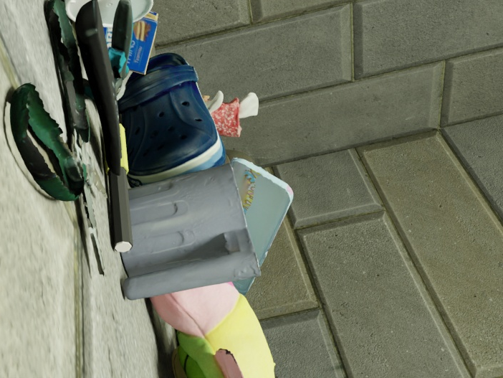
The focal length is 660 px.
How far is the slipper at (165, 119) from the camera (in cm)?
69.7
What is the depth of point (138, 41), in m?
0.680
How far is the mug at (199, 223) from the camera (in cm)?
54.1
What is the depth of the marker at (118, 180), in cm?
53.7
